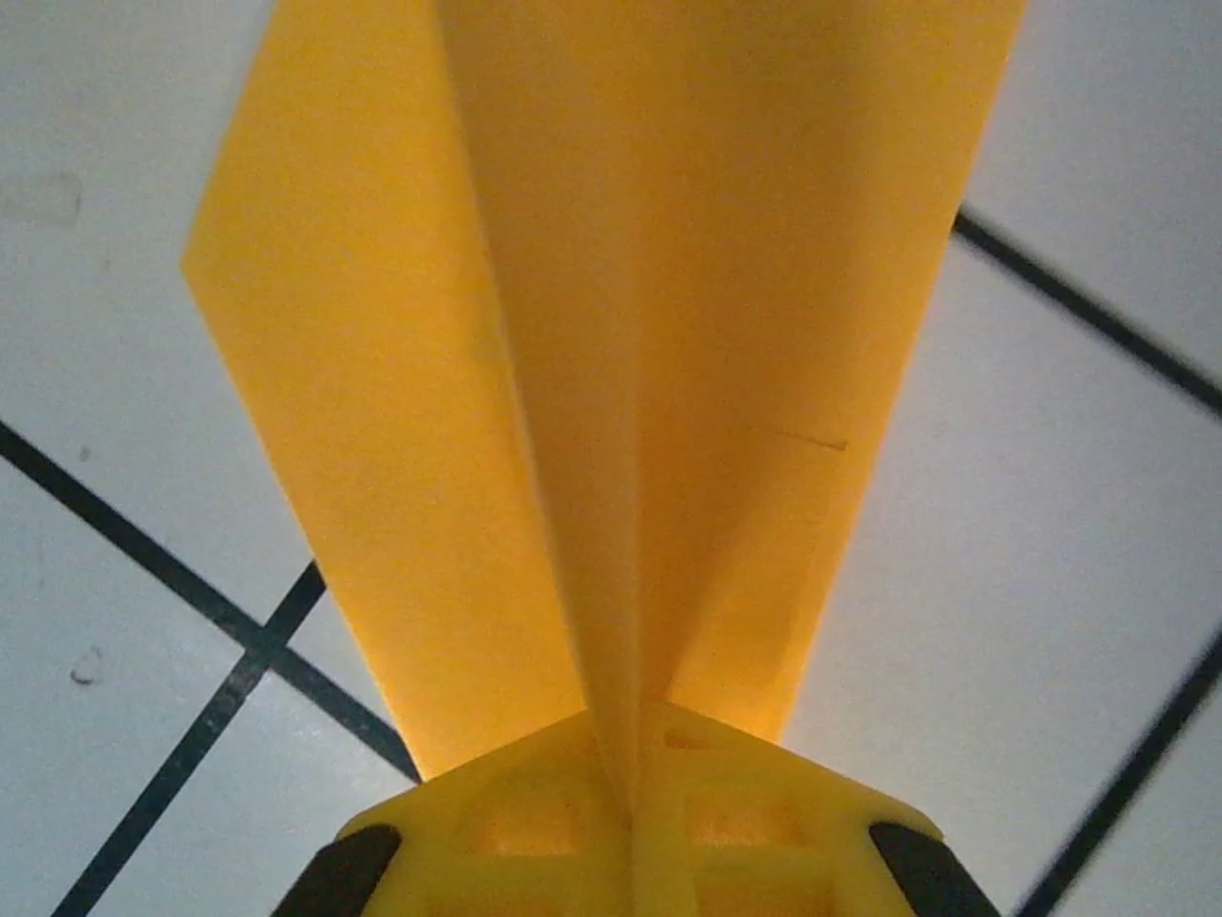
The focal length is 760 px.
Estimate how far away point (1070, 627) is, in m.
0.10
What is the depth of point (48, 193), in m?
0.10
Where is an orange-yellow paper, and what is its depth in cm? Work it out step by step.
Pixel: (562, 277)
Endpoints: (198, 215), (879, 438)
Size in pixels = √((879 - 198)² + (438 - 215)²) = 717 px
Physical size ≈ 9.7 cm
Distance = focal length × physical size / size in pixels = 760 × 9.7 / 717 = 10.3 cm
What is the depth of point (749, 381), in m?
0.10
